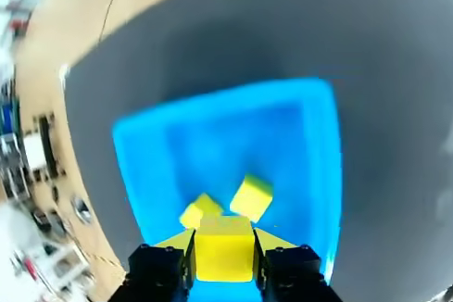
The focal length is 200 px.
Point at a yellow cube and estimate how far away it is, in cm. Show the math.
Location: (253, 198)
Edge pixels: (237, 190), (267, 207)
Size in pixels = √((267 − 237)² + (207 − 190)²) = 34 px
True size ≈ 3.2 cm
Depth = focal length × true size ÷ size in pixels = 200 × 3.2 ÷ 34 = 18.8 cm
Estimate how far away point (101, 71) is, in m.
0.21
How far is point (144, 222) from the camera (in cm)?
16.1
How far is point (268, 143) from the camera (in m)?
0.19
